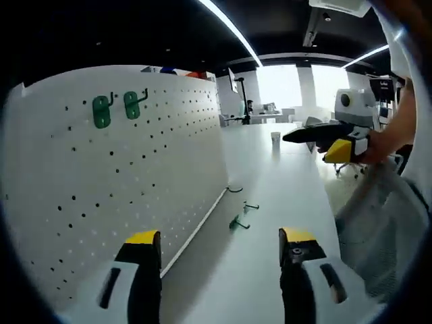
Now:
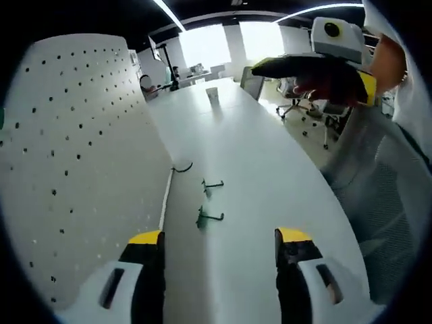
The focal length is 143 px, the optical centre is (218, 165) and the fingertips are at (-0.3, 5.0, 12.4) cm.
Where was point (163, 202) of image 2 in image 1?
[211, 208]
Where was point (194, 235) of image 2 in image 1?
[224, 232]
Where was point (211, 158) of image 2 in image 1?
[258, 188]
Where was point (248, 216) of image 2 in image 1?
[267, 232]
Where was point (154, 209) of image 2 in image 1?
[200, 211]
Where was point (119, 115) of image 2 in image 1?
[196, 132]
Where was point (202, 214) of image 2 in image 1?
[236, 220]
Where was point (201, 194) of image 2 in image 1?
[241, 208]
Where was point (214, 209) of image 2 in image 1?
[245, 221]
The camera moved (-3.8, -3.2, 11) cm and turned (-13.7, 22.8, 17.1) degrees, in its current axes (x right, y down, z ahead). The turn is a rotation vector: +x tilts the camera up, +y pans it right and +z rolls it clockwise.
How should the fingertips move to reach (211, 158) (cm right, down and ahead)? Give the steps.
Match in image 1: (258, 188)
Lens distortion: too large to triangulate
Estimated depth ≈ 38.3 cm
Right of the camera = (x − centre x) × depth / focal length = (211 − 218) × 38.3 / 143 = -1.9 cm
Down from the camera = (y − centre y) × depth / focal length = (158 − 165) × 38.3 / 143 = -1.9 cm
From the fingertips = (right, down, depth) − fingertips = (-1.9, -1.9, 38.3) − (-0.3, 5.0, 12.4) = (-1.6, -6.9, 25.9) cm
Would closing now pinch that exact spot? no
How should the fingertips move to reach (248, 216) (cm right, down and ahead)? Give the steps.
Match in image 1: (267, 232)
Lens distortion: too large to triangulate
Estimated depth ≈ 23.7 cm
Right of the camera ≈ 5.3 cm
Down from the camera ≈ 9.0 cm
From the fingertips = (right, down, depth) − fingertips = (5.3, 9.0, 23.7) − (-0.3, 5.0, 12.4) = (5.6, 4.0, 11.3) cm
Would closing now pinch that exact spot? no
